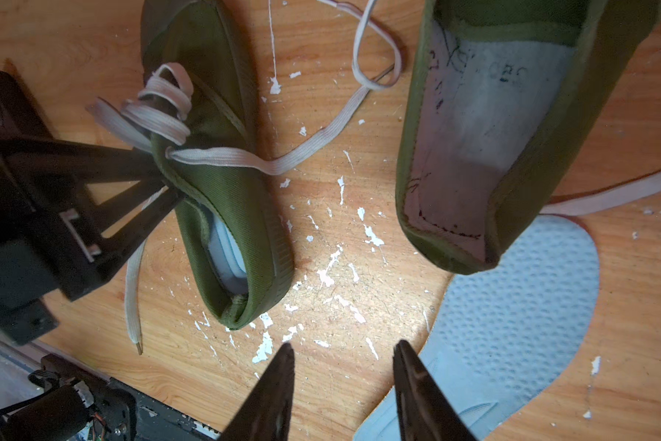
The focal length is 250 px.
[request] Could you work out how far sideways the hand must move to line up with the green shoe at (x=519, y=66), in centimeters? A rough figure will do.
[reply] Right 10 centimeters.
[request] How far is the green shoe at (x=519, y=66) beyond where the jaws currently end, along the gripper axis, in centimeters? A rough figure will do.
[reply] 10 centimeters.
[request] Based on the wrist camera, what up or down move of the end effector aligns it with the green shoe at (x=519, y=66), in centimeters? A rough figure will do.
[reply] Up 9 centimeters.
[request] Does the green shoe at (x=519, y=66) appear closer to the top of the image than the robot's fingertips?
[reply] Yes.
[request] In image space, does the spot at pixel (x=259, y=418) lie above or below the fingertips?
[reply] Below.
